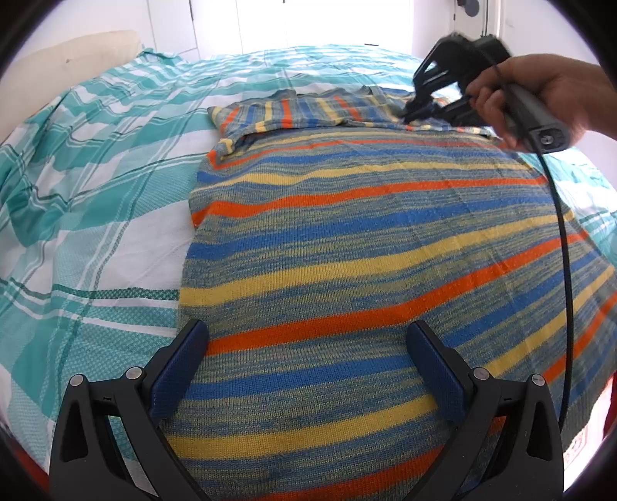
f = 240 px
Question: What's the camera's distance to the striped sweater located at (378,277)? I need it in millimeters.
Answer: 107 mm.

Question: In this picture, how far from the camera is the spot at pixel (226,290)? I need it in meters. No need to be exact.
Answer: 0.11 m.

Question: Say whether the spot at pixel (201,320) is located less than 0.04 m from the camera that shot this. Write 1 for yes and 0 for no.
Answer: 0

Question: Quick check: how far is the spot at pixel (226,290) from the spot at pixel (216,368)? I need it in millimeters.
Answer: 37 mm.

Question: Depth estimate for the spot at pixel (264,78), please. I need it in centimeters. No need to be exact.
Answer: 44 cm.

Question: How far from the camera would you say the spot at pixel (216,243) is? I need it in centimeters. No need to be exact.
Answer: 13 cm.

